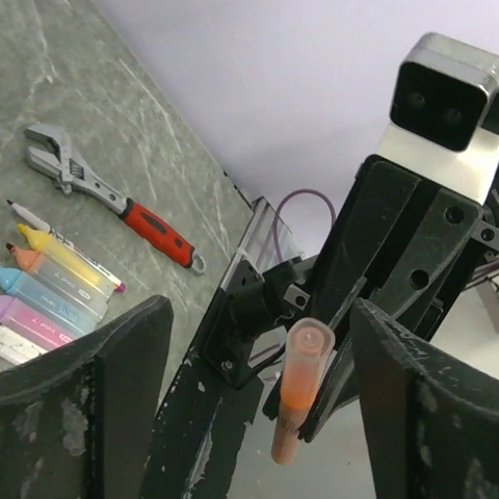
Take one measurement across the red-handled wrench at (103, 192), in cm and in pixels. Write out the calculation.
Real size ~ 25.3 cm
Endpoints: (25, 131), (204, 270)
Apparent size = sqrt((204 - 25)**2 + (270 - 131)**2) = 227 px
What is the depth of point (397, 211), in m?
0.200
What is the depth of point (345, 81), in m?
0.694
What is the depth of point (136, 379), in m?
0.112
